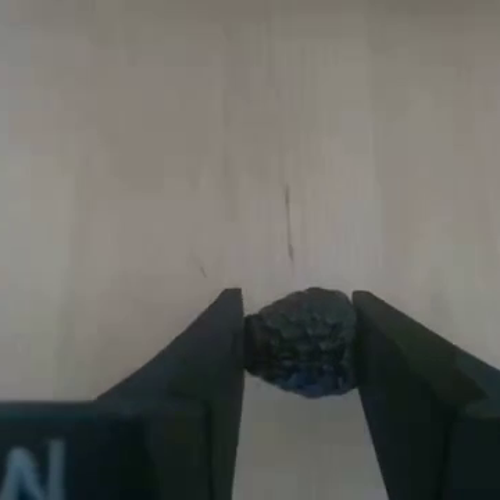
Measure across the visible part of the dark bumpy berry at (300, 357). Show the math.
Real span ~ 2.2 cm
Edges: (300, 290), (300, 395)
Apparent span = 395 - 290 = 105 px
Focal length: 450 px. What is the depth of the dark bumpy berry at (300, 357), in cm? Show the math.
Depth = focal length * real span / apparent span = 450 * 2.2 / 105 = 9.4 cm
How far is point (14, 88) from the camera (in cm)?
14.9
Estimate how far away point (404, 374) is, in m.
0.07
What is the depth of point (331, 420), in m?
0.12
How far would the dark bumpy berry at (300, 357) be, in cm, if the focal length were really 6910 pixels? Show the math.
Depth = focal length * real span / apparent span = 6910 * 2.2 / 105 = 144.8 cm
